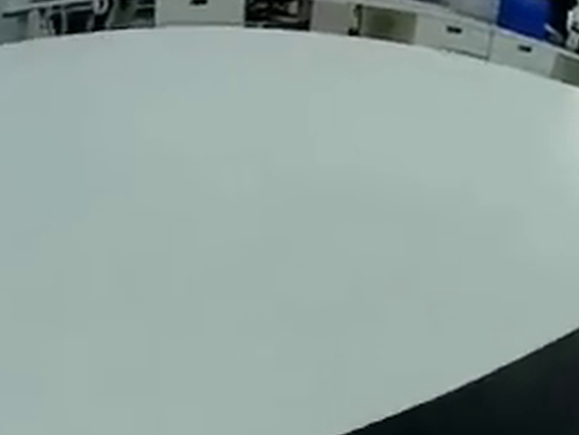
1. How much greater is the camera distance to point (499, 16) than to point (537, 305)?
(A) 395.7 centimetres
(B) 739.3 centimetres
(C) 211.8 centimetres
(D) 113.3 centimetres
C
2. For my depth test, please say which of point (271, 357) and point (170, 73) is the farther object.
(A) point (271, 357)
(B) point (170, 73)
B
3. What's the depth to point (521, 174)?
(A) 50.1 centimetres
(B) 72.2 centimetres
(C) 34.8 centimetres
C
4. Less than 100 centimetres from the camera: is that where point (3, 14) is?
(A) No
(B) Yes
A
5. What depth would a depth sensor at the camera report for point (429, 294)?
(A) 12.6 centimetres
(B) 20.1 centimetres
B
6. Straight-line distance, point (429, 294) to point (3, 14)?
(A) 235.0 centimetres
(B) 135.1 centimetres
A
